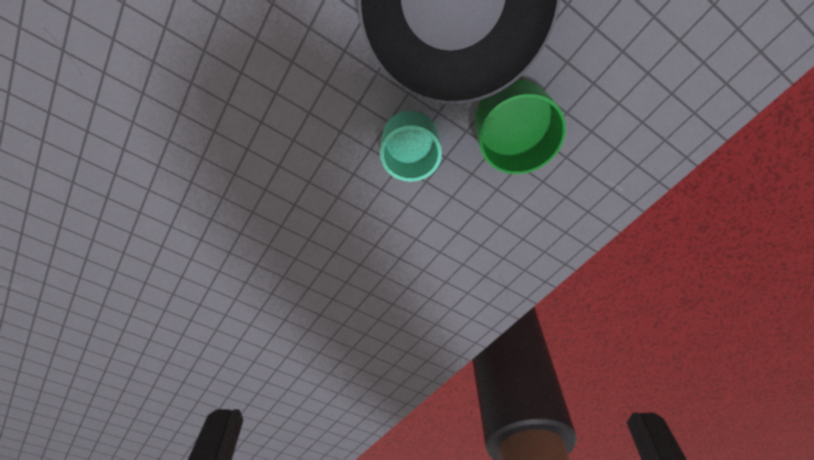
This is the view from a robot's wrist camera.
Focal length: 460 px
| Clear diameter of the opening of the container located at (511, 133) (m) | 0.044 metres |
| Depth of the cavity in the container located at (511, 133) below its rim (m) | 0.020 metres |
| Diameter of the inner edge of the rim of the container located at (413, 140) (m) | 0.031 metres |
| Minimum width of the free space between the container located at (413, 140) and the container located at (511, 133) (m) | 0.021 metres |
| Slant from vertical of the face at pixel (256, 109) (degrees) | 90 deg |
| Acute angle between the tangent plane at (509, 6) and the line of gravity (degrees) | 42 deg |
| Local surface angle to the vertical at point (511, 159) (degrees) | 3 deg |
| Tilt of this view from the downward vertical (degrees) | 36 deg |
